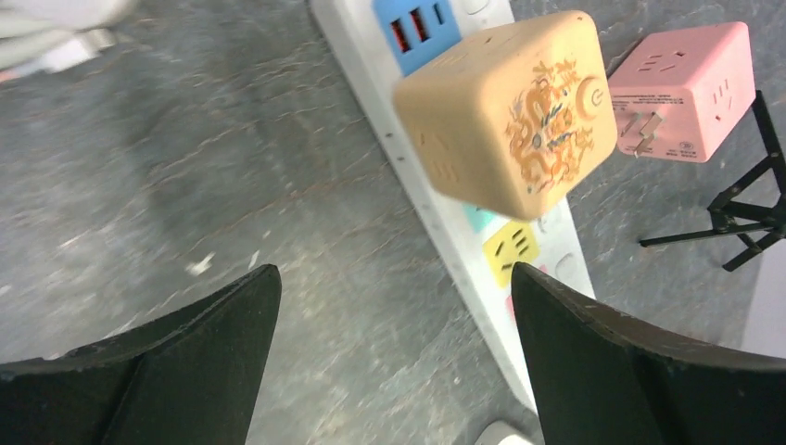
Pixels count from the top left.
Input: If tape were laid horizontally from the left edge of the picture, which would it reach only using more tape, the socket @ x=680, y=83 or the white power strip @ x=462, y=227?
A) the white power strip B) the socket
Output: B
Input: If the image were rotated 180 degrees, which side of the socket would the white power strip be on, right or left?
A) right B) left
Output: A
